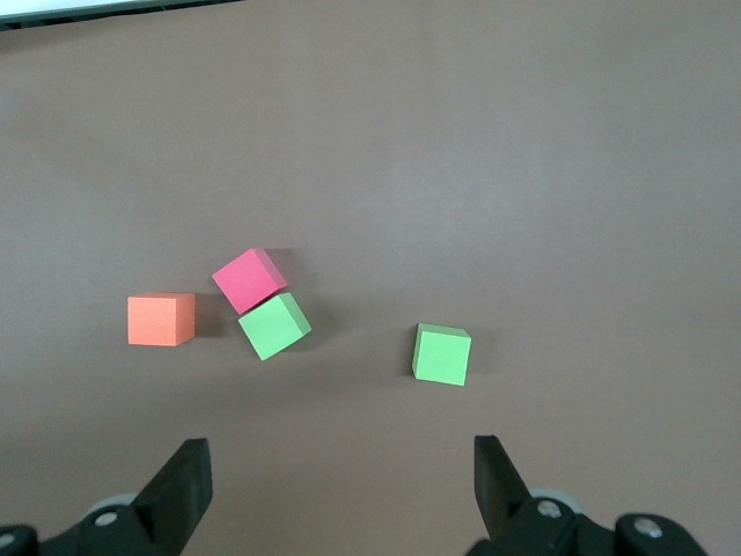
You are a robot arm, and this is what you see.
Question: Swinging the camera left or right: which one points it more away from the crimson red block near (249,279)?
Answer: right

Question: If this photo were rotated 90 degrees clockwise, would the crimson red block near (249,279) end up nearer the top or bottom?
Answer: top

